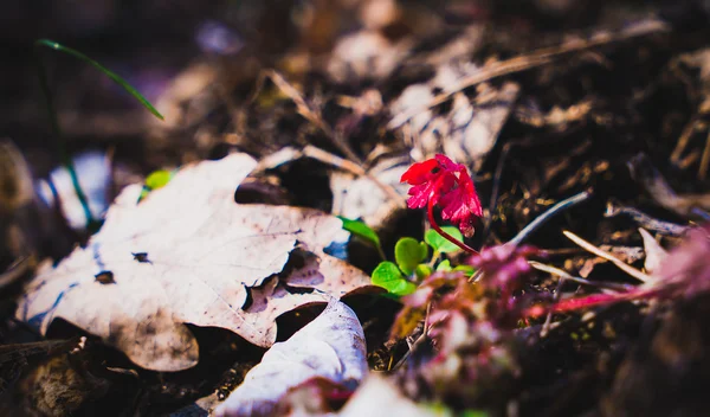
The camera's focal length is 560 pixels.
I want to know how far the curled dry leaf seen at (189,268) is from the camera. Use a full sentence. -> The camera sees the curled dry leaf seen at (189,268) at a depth of 118 mm.
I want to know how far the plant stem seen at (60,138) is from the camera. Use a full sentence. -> The camera sees the plant stem seen at (60,138) at a depth of 147 mm.
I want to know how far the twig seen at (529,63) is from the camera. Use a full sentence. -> The camera sees the twig seen at (529,63) at a depth of 160 mm.
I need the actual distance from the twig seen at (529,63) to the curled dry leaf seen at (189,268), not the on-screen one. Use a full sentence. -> Taking depth into account, the twig seen at (529,63) and the curled dry leaf seen at (189,268) are 109 mm apart.
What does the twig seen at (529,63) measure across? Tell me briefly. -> The twig seen at (529,63) measures 4 mm across.
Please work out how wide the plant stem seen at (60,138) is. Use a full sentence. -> To grasp the plant stem seen at (60,138), the gripper must open about 2 mm.
